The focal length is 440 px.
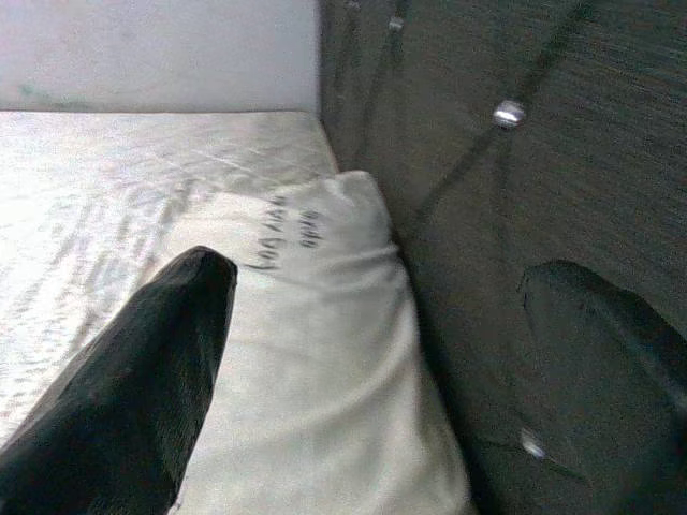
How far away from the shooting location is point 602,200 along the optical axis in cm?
21.4

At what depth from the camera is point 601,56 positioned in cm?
21.4

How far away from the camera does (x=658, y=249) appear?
0.185 m

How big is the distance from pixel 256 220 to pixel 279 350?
204 mm

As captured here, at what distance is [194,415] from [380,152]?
1.896ft

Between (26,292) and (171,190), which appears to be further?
(171,190)

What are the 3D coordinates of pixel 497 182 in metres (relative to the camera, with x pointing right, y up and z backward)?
(0.108, 0.051, -0.311)

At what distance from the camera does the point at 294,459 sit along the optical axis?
0.927 feet

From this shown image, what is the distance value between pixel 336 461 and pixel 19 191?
2.992ft

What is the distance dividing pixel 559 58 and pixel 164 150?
101.1 cm

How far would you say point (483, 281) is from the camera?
33.6 centimetres

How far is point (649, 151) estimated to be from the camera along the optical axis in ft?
0.617

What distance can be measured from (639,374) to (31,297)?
74.3 cm

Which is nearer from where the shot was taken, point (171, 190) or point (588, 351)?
point (588, 351)

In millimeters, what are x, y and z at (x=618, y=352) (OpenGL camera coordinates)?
(44, -16, -70)

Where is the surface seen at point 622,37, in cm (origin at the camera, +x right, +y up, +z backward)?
(12.8, 10.1, -20.3)

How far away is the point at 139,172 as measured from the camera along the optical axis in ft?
3.168

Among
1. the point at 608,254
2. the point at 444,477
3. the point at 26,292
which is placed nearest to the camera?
the point at 608,254

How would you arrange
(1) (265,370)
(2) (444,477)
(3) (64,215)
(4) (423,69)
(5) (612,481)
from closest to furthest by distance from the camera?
1. (5) (612,481)
2. (2) (444,477)
3. (1) (265,370)
4. (4) (423,69)
5. (3) (64,215)

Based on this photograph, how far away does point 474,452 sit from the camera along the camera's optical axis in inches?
14.21

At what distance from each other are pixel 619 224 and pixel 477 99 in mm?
172

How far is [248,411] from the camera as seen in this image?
1.004 feet
